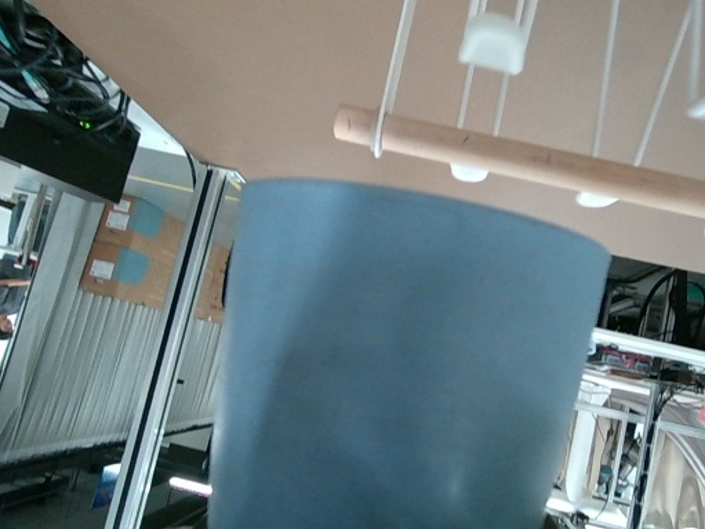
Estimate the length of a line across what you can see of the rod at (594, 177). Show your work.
Physical size: about 1.3 cm
Endpoints: (591, 193), (599, 160)
Size in pixels = sqrt((599 - 591)^2 + (193 - 160)^2) = 34 px
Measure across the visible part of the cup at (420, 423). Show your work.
Physical size: about 6.6 cm
Endpoints: (216, 399), (563, 441)
Size in pixels = sqrt((563 - 216)^2 + (441 - 399)^2) = 350 px
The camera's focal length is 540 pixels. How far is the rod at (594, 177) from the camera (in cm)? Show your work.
Depth = focal length * physical size / size in pixels = 540 * 1.3 / 34 = 20.6 cm
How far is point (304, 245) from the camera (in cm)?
8.6
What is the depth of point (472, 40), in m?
0.158
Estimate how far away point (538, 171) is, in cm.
20.5
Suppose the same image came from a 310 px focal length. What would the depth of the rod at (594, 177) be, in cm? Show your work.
Depth = focal length * physical size / size in pixels = 310 * 1.3 / 34 = 11.9 cm
